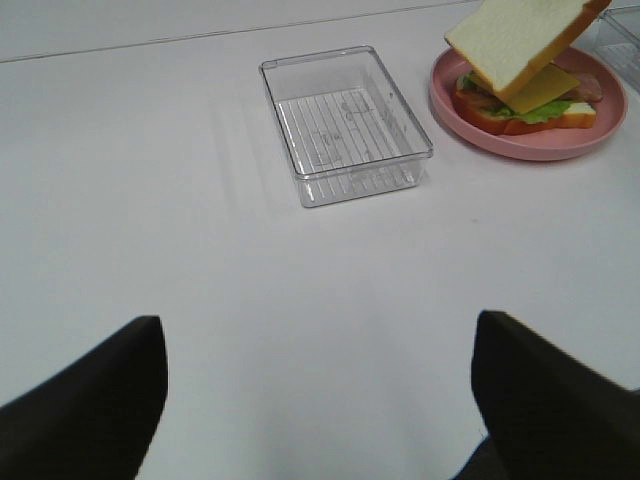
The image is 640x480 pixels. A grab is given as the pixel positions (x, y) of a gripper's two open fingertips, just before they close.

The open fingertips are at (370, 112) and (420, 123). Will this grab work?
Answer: Yes

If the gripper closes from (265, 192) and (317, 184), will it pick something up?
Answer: No

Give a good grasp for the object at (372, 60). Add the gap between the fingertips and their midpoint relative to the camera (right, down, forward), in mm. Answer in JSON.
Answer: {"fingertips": [[252, 131], [298, 125]], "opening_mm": 50, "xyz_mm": [-45, -96, 528]}

